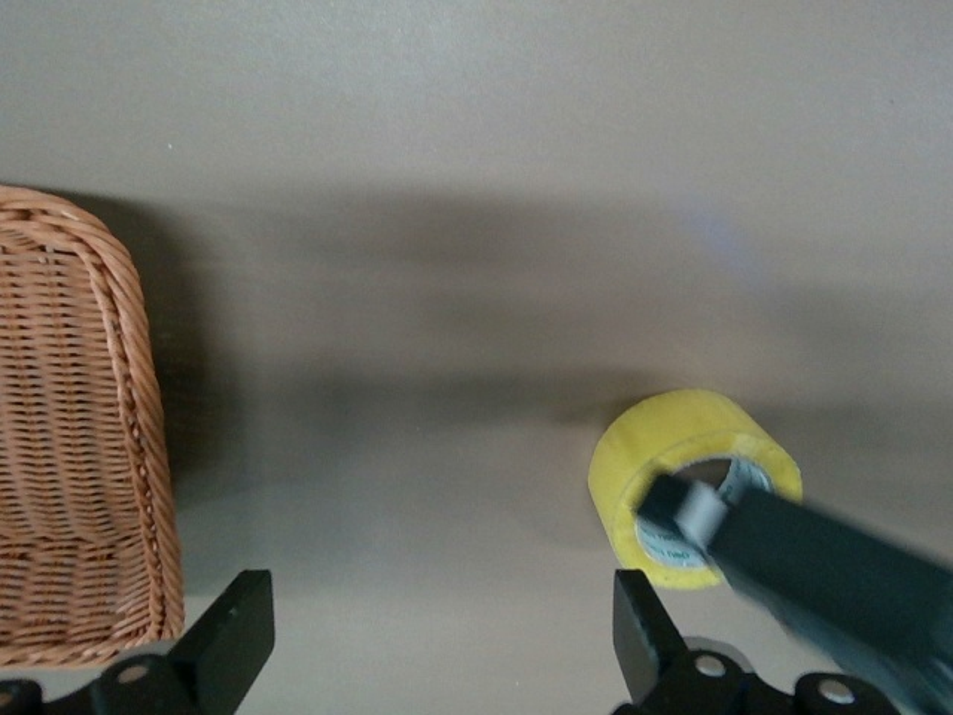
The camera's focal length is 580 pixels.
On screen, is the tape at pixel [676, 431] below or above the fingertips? Above.
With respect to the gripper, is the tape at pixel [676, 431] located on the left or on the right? Right.
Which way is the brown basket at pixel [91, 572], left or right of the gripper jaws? Left.
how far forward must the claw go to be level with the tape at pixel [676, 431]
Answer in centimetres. About 13.5 centimetres.
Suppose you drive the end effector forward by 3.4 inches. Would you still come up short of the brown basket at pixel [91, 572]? Yes.
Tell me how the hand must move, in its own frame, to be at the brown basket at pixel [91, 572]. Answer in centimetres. Left by 20.6 centimetres, then down by 6.7 centimetres, then forward by 14.8 centimetres.
